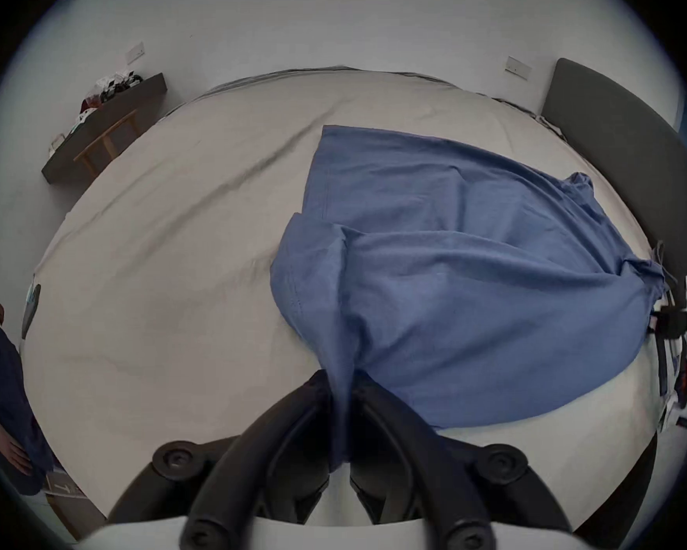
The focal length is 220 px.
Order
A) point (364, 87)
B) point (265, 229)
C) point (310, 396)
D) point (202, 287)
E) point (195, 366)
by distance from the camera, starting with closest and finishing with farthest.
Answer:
point (310, 396)
point (195, 366)
point (202, 287)
point (265, 229)
point (364, 87)

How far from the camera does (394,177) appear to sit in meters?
0.228

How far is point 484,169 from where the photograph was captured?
0.808ft

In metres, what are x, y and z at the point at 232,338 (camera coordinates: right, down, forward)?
(-0.078, 0.044, 0.138)

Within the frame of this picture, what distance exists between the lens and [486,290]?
156 millimetres

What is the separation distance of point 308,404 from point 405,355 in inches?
3.14

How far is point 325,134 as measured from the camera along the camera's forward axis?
0.283 meters

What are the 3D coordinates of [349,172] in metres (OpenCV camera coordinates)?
(0.007, -0.116, 0.234)

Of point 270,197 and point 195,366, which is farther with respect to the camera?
point 270,197

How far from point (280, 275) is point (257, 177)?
0.496 ft

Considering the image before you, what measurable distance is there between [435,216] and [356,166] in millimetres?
111

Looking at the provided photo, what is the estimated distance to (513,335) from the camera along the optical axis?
0.138 meters

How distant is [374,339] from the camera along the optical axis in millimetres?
134

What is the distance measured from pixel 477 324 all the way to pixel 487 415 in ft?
0.221

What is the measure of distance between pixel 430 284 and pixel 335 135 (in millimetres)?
257

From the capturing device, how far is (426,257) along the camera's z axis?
0.164m

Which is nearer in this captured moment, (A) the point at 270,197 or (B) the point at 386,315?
(B) the point at 386,315

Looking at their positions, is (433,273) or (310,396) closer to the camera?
(310,396)

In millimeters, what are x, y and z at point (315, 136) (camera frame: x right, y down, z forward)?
(-42, -208, 291)

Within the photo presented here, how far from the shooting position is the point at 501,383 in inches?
4.83

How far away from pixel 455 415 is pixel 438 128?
444mm

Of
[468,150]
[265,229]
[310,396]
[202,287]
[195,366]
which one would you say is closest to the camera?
[310,396]

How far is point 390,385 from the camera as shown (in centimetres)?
12.7
